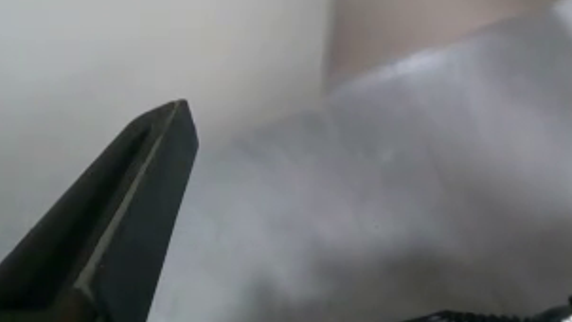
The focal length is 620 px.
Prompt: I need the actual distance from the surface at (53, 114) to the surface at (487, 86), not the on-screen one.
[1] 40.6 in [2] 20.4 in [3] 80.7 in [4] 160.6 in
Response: [2] 20.4 in

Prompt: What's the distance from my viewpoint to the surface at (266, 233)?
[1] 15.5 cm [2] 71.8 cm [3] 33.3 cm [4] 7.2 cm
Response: [2] 71.8 cm

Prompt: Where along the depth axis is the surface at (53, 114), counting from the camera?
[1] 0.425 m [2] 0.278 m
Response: [1] 0.425 m

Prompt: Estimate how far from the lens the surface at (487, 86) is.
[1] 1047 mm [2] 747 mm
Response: [2] 747 mm

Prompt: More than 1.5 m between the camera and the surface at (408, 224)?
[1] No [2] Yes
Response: [1] No

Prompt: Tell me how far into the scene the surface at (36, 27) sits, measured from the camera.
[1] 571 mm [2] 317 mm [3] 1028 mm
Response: [2] 317 mm

